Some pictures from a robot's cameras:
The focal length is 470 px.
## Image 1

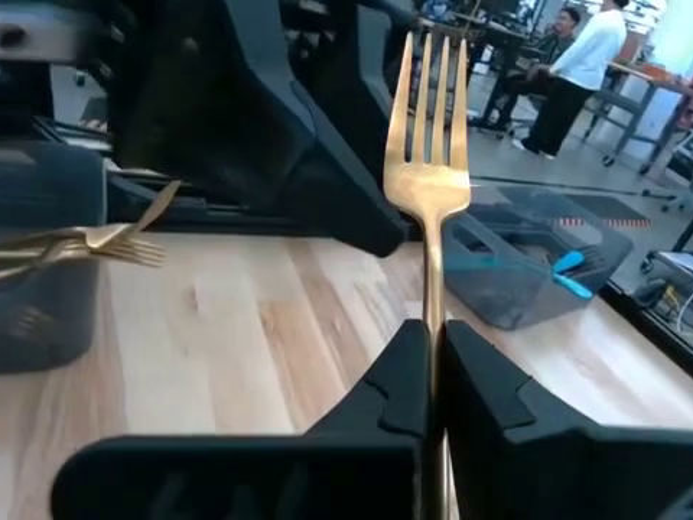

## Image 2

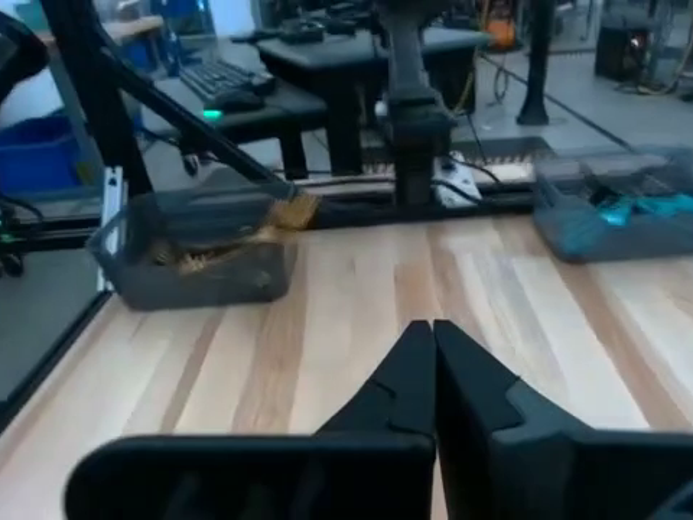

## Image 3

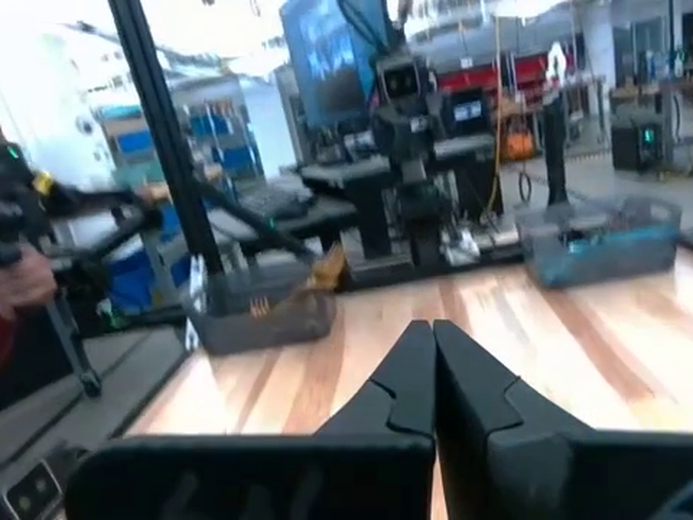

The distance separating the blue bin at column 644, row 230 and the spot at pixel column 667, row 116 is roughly 4.487 m.
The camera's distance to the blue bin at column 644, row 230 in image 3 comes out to 0.583 m.
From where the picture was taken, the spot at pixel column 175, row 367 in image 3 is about 0.668 m away.
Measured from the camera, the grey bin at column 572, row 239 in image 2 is 0.496 m away.
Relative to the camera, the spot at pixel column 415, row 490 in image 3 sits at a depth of 0.035 m.
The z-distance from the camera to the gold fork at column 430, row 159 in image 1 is 0.131 m.
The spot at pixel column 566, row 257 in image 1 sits 0.519 m from the camera.
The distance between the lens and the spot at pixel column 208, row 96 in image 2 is 1.129 m.
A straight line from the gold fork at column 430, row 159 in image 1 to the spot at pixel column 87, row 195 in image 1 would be 0.307 m long.
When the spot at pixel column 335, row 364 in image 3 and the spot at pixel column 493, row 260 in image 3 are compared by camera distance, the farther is the spot at pixel column 493, row 260 in image 3.
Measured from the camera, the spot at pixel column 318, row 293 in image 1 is 0.416 m away.
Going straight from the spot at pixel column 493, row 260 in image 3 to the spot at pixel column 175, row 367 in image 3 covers 0.507 m.
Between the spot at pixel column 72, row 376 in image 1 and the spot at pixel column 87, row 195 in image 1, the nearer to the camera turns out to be the spot at pixel column 72, row 376 in image 1.
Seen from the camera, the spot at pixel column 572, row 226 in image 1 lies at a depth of 0.541 m.
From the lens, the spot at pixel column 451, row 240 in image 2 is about 0.580 m away.
